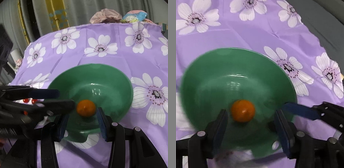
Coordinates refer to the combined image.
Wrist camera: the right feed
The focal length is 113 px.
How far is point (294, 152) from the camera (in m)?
0.065
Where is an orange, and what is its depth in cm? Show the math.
Pixel: (243, 113)
Endpoints: (230, 112), (255, 109)
Apparent span = √((255 − 230)² + (112 − 109)²) = 25 px
Physical span ≈ 4.7 cm
Depth = focal length × physical span / apparent span = 113 × 4.7 / 25 = 21.2 cm
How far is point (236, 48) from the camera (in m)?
0.241
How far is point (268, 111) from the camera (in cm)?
24.9
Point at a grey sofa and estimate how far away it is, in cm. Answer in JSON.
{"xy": [335, 19], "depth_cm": 51.5}
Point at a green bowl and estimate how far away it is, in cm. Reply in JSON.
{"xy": [208, 81], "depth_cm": 23.6}
